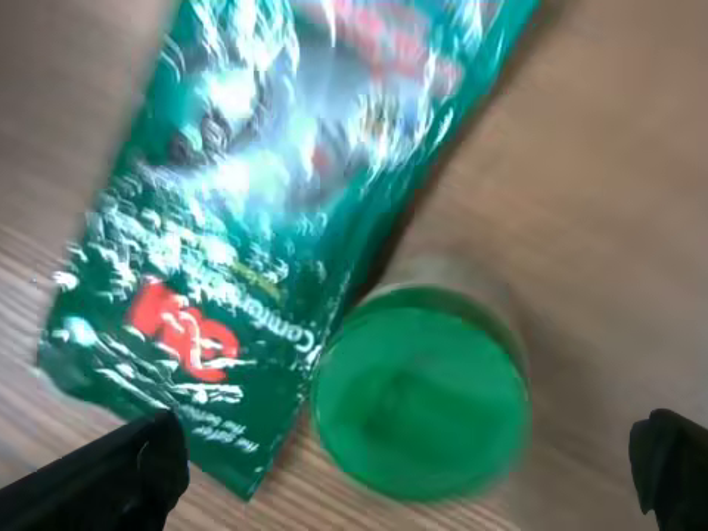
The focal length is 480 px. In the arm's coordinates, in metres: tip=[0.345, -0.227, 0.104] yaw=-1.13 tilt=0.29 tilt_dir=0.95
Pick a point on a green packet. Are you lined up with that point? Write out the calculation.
Green packet: at (314, 93)
Going straight down, the gripper lands at: (433, 361)
Offset right in the picture ~ -0.057 m
Offset up in the picture ~ 0.081 m
Picture right, in the arm's axes = (cos(yaw), sin(yaw)) = (cos(-1.13), sin(-1.13)) = (0.427, -0.904)
Picture up, in the arm's axes = (-sin(yaw), cos(yaw)) = (0.904, 0.427)
Move = offset right * picture right + offset up * picture up = -0.057 * (0.427, -0.904) + 0.081 * (0.904, 0.427) = (0.049, 0.086) m
Goal = tip + move = (0.345, -0.227) + (0.049, 0.086) = (0.394, -0.141) m
Length of the move = sqrt(0.049**2 + 0.086**2) = 0.099 m
Lined up (within 0.02 m)? 0.099 >= 0.02, so no
